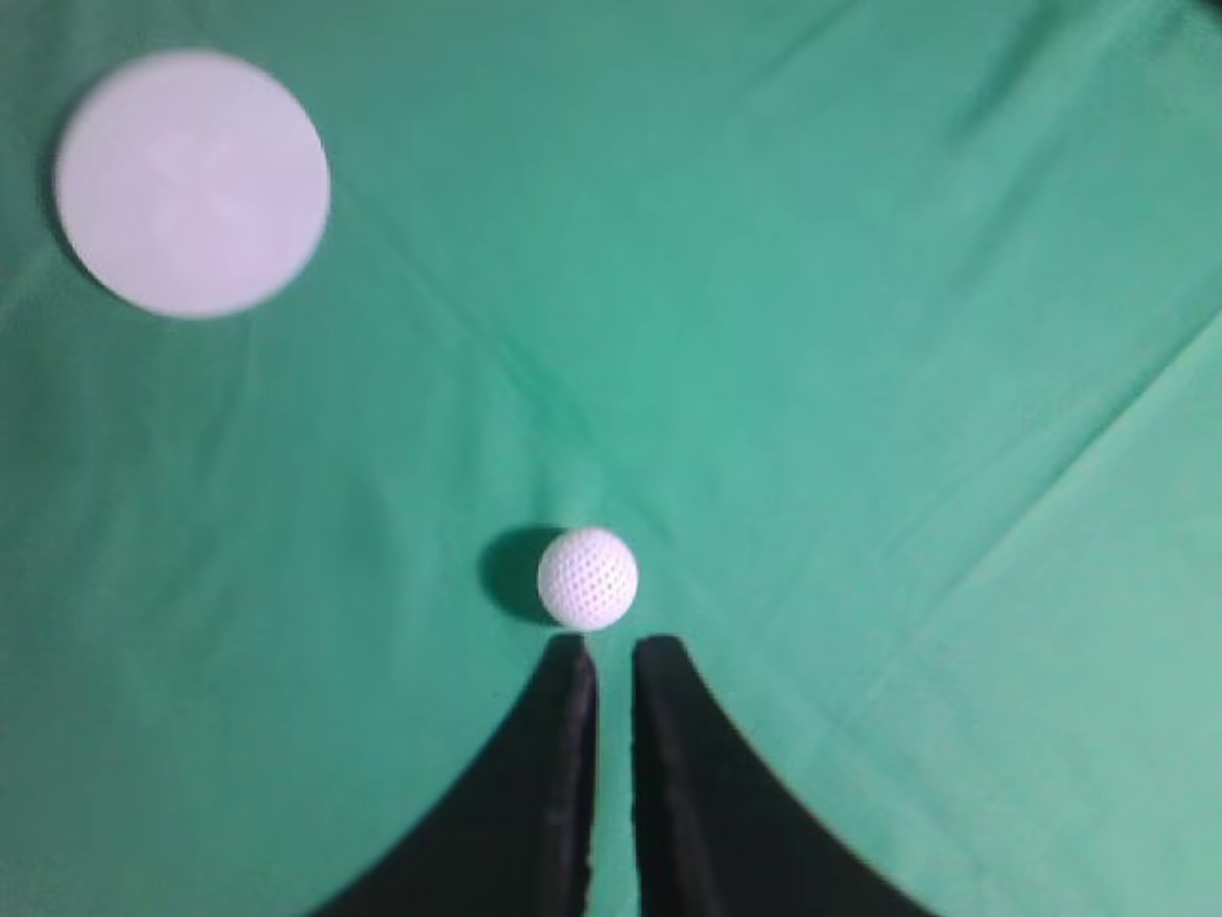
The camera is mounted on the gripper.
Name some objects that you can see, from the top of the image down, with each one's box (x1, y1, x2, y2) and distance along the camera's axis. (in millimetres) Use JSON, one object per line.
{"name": "white round plate", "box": [55, 50, 330, 319], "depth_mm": 438}
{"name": "white golf ball", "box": [538, 527, 638, 632], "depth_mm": 367}

